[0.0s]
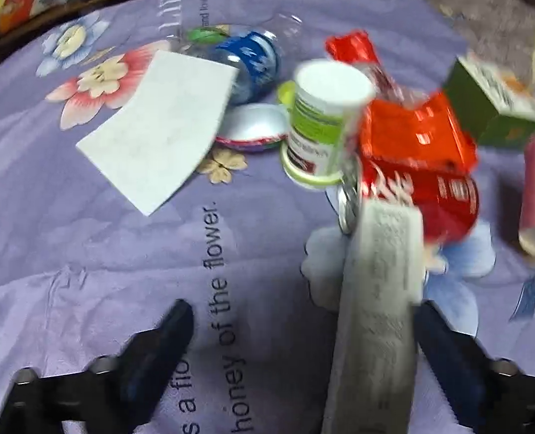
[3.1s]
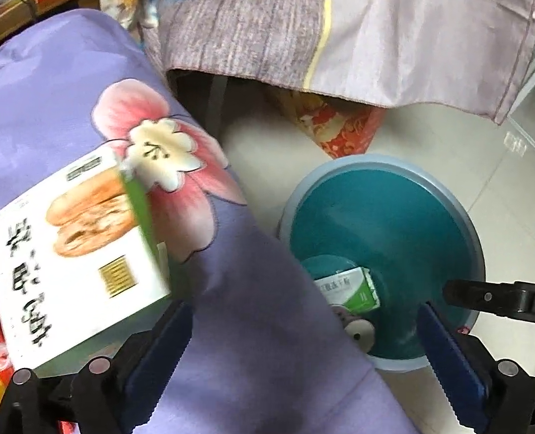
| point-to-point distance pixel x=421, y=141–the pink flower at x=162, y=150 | 100.7 centimeters |
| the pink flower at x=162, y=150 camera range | 20.4 centimeters |
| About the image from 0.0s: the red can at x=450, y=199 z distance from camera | 17.3 centimeters |
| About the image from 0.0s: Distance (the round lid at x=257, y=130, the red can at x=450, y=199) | 15.8 centimeters |
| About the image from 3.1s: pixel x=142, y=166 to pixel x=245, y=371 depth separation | 4.5 centimeters |
